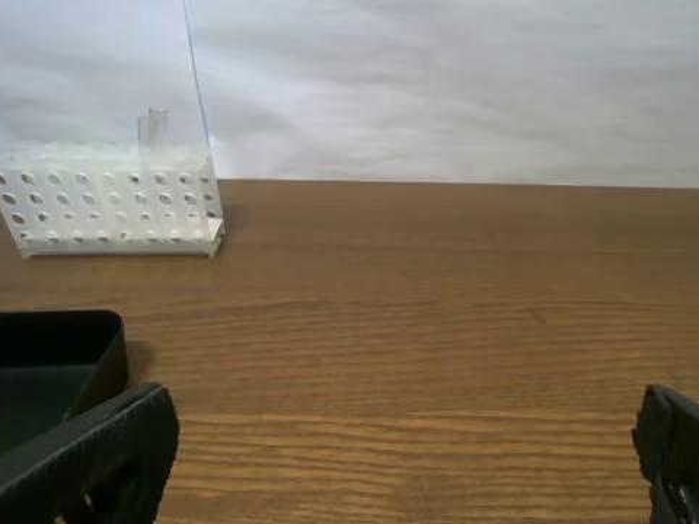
Sideways distance, fingertips to the tray at pixel (28, 357) in centimetres? A rough figure will do. Leave out the unit. Count right as positive.
-26
Checking alignment with the rack at pixel (107, 204): does the arm go left or right?
left
depth of the tray at pixel (28, 357)
(Unit: centimetres) A rough figure will do. Leave out the unit.
33
distance camera the rack at pixel (107, 204)
(Unit: centimetres) A rough figure will do. Leave out the unit.
43
